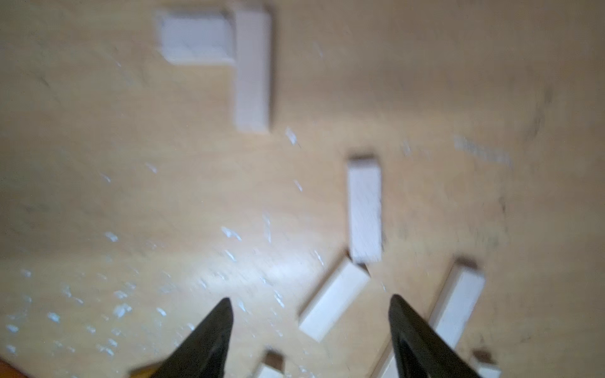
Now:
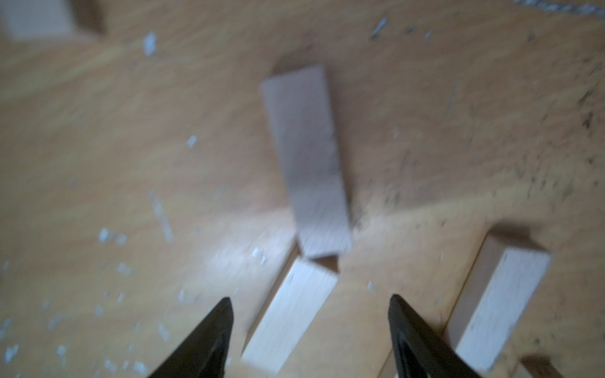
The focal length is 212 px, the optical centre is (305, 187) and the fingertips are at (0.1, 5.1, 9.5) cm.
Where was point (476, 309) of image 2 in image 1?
[445, 310]
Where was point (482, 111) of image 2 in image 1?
[453, 196]
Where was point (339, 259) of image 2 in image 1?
[368, 267]
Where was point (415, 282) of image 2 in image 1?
[411, 289]
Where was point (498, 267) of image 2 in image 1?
[458, 284]
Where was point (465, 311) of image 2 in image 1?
[439, 310]
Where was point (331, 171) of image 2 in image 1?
[377, 217]
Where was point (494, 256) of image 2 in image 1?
[456, 276]
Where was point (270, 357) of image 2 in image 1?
[317, 331]
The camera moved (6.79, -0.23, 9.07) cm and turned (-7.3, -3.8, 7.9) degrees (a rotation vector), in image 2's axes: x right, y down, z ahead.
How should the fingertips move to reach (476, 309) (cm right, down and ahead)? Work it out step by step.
Match in image 1: (445, 310)
Lens distortion: small, but non-square pixels can throw off triangulation
Depth by eye ≈ 12.9 cm
Right of the camera ≈ 10.5 cm
Down from the camera ≈ 7.0 cm
Offset = (right, down, depth) - fingertips = (10.5, 7.0, 12.9) - (0.1, 5.1, 9.5) = (10.4, 1.9, 3.4) cm
Would closing now pinch that exact spot? no
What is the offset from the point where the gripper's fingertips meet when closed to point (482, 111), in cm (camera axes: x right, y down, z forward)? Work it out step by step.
Match in image 1: (453, 196)
Lens distortion: small, but non-square pixels can throw off triangulation
Depth by eye ≈ 10.7 cm
Right of the camera ≈ 9.0 cm
Down from the camera ≈ -3.6 cm
Offset = (right, down, depth) - fingertips = (9.0, -3.6, 10.7) - (0.1, 5.1, 9.5) = (8.9, -8.7, 1.2) cm
Would closing now pinch that exact spot? no
